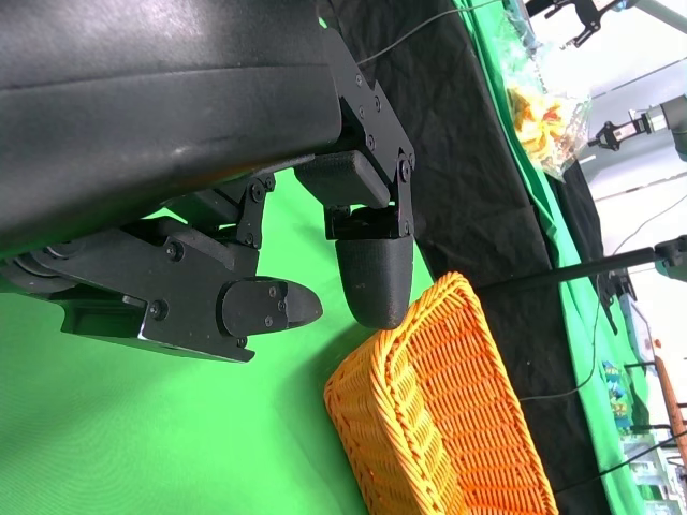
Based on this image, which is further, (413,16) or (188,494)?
(413,16)

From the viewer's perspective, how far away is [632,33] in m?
1.303

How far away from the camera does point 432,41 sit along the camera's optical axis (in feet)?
2.307

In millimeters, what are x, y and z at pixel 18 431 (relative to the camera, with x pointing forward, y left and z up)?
(181, 144, -75)

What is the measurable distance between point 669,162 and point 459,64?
1172 mm

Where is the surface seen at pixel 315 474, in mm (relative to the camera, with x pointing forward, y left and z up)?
(304, 26, -157)

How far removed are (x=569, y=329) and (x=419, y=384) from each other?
452mm

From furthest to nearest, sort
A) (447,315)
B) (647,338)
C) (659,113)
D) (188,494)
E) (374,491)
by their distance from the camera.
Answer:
(647,338), (659,113), (447,315), (374,491), (188,494)

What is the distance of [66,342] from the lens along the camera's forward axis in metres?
0.205

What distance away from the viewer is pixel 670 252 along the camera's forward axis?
623 millimetres

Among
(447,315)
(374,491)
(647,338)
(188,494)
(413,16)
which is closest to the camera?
(188,494)

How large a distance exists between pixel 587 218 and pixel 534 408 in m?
0.506

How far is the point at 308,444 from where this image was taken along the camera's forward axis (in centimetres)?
30.7

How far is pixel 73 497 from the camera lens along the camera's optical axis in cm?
19.0

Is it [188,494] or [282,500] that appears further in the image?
[282,500]

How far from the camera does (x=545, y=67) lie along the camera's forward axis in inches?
27.54

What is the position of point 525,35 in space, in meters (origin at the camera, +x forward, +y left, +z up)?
(0.708, -0.296, 0.377)

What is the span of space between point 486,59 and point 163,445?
723 millimetres

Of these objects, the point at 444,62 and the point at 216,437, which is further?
the point at 444,62

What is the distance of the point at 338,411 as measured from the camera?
32.1 centimetres

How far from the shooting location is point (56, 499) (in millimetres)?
185

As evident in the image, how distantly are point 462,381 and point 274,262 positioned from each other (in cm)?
22.4

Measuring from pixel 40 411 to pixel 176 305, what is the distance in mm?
159
